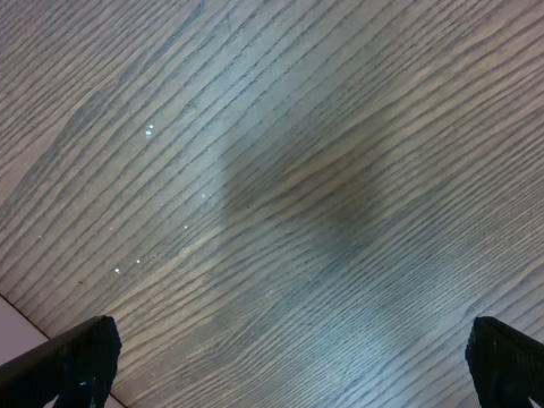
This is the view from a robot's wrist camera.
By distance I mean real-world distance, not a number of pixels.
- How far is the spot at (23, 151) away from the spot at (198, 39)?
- 0.145 m.
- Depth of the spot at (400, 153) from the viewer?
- 0.251 m.
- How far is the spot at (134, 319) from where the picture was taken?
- 0.284 m.
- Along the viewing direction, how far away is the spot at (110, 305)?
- 0.283 m.
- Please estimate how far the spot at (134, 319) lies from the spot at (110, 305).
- 0.020 m.
